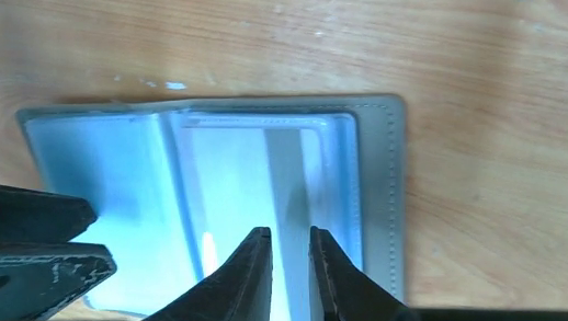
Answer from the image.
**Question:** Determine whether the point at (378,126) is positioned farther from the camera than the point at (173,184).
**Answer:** no

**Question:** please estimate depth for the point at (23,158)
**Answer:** roughly 22 cm

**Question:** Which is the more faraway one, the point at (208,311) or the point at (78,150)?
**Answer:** the point at (78,150)

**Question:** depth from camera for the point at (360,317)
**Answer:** roughly 8 cm

